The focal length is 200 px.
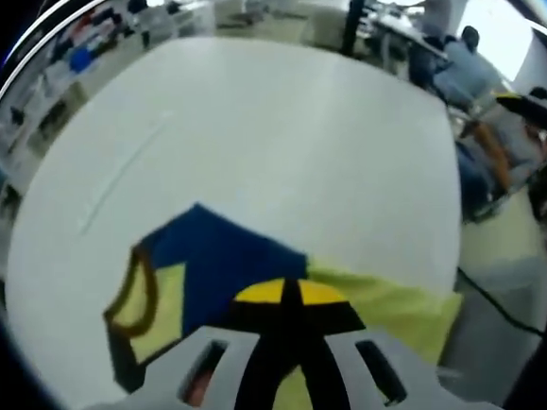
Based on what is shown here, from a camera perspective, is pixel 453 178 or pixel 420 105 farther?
pixel 420 105

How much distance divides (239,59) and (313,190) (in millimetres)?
444

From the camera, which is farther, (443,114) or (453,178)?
(443,114)

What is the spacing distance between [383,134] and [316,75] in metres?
0.22

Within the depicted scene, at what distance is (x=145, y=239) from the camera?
22.1 centimetres

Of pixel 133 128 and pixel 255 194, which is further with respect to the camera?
pixel 133 128

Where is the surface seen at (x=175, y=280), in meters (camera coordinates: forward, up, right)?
(0.206, -0.089, -0.117)

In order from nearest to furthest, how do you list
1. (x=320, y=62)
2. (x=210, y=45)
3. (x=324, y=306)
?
1. (x=324, y=306)
2. (x=320, y=62)
3. (x=210, y=45)

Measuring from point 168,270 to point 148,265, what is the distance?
31 millimetres

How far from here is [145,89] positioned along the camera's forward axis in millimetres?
409

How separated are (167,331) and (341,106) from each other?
44.9 cm

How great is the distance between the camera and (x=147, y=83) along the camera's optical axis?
1.390 ft

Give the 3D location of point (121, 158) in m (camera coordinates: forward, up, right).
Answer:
(0.299, 0.085, -0.297)

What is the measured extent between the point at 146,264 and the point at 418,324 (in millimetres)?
343

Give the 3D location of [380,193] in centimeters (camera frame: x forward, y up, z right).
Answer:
(25.3, 1.6, 14.9)

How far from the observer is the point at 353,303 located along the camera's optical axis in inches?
7.42

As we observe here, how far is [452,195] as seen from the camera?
0.808 feet

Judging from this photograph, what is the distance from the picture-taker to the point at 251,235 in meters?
0.23

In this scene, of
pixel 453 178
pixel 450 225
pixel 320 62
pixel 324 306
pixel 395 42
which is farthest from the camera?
pixel 395 42

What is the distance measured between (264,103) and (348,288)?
0.33 metres

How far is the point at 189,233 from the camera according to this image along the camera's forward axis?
23.2 centimetres

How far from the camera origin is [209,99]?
1.159 ft

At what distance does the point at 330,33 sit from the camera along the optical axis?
1489mm
